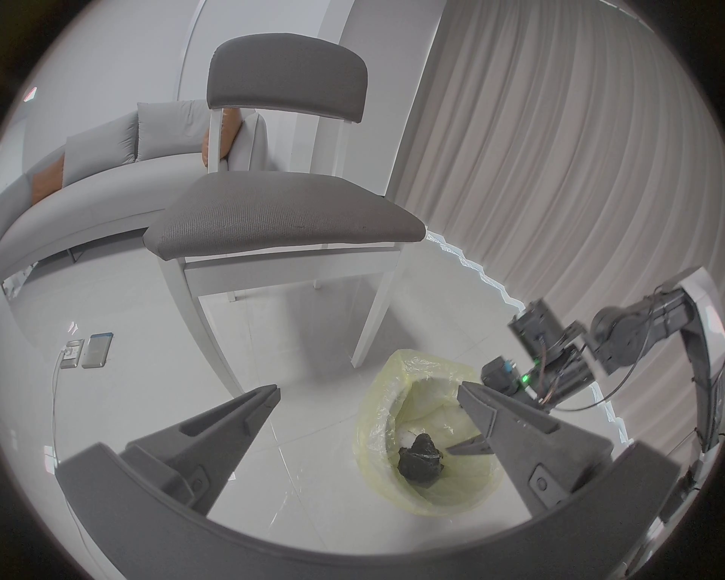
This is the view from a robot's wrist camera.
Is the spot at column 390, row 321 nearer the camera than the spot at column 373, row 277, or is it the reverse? The spot at column 390, row 321
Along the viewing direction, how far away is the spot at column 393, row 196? Approximately 200.6 cm
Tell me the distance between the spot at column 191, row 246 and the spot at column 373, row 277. Approximately 83.2 cm
